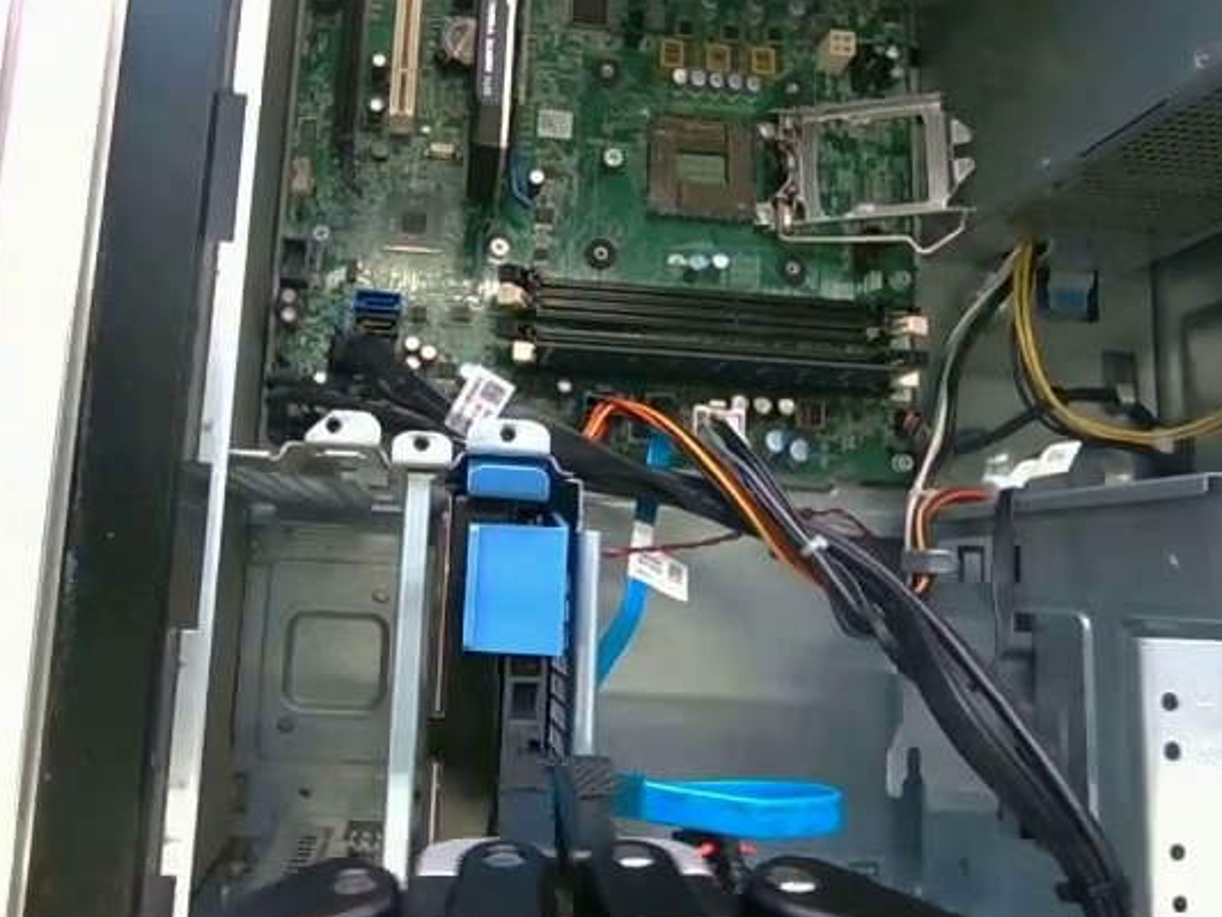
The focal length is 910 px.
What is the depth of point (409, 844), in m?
0.182
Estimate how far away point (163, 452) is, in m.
0.168
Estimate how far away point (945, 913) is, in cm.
10.4
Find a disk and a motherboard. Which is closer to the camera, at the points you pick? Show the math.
Disk: pixel (510, 585), depth: about 18.5 cm
Motherboard: pixel (684, 140), depth: about 35.3 cm
Depths: 18.5 < 35.3
Closer to the camera: disk
